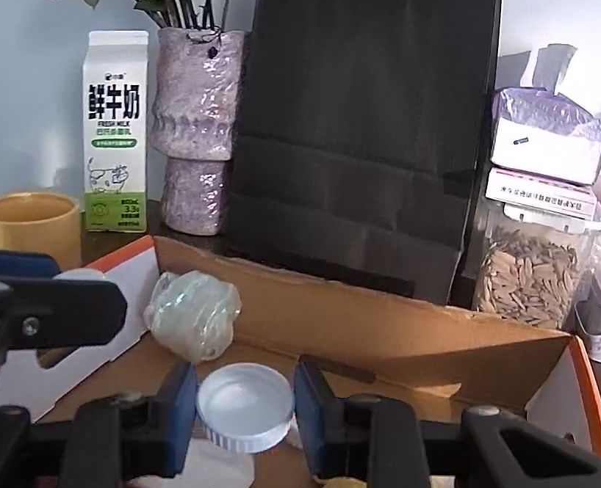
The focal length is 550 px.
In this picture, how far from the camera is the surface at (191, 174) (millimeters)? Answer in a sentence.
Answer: The estimated depth of the surface at (191, 174) from the camera is 619 millimeters.
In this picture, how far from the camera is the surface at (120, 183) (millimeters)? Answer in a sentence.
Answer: The estimated depth of the surface at (120, 183) from the camera is 598 millimeters.
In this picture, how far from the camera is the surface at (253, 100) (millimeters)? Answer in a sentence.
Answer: The estimated depth of the surface at (253, 100) from the camera is 567 millimeters.
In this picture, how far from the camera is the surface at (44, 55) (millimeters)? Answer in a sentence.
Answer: The estimated depth of the surface at (44, 55) from the camera is 813 millimeters.
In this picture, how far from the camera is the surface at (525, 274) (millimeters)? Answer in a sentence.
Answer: The estimated depth of the surface at (525, 274) from the camera is 479 millimeters.
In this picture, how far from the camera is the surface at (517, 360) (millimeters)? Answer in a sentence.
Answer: The estimated depth of the surface at (517, 360) from the camera is 355 millimeters.
